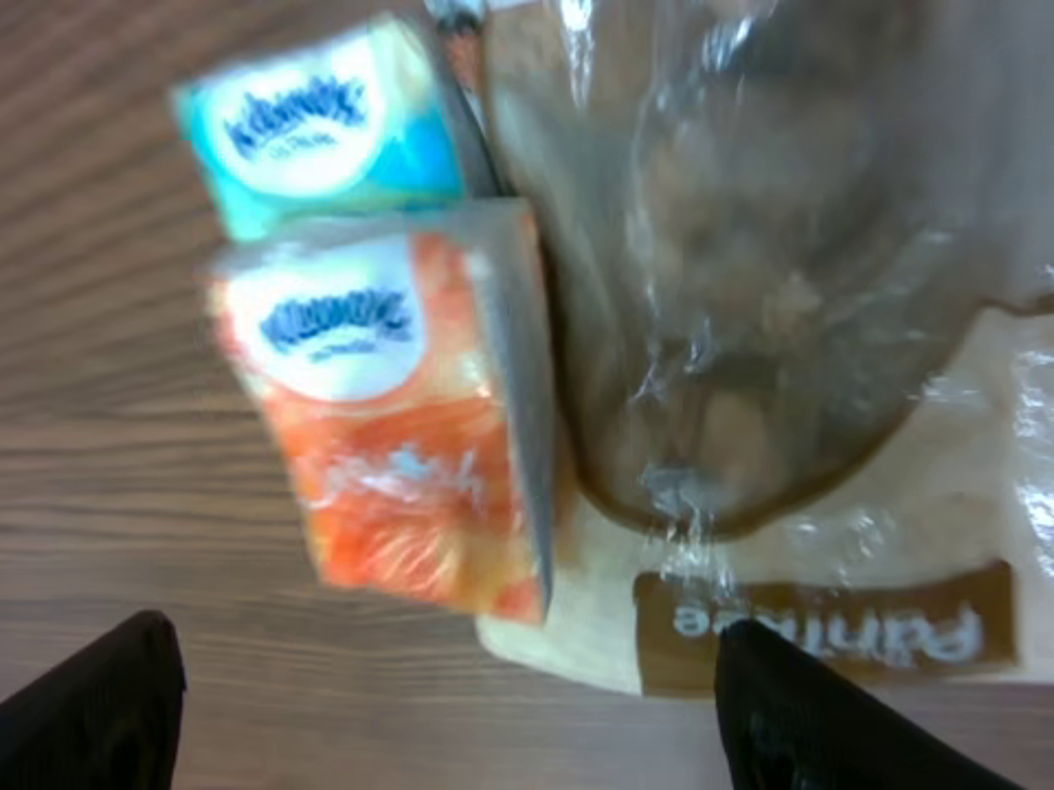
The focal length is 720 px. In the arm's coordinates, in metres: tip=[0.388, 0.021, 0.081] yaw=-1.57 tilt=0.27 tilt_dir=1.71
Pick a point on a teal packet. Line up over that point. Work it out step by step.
Teal packet: at (328, 128)
Spot straight below the gripper: (514, 520)
Offset right in the image ≈ -0.041 m
Offset up in the image ≈ 0.059 m
Image right, in the arm's axes = (cos(yaw), sin(yaw)) = (cos(-1.57), sin(-1.57)) = (0.001, -1.000)
Image up, in the arm's axes = (-sin(yaw), cos(yaw)) = (1.000, 0.001)
Move = offset right × image right + offset up × image up = -0.041 × (0.001, -1.000) + 0.059 × (1.000, 0.001) = (0.059, 0.041) m
Goal = tip + move = (0.388, 0.021) + (0.059, 0.041) = (0.447, 0.062) m
Distance to move = √(0.059² + 0.041²) = 0.072 m
Lined up before the move (within 0.02 m)? 0.072 ≥ 0.02, so no
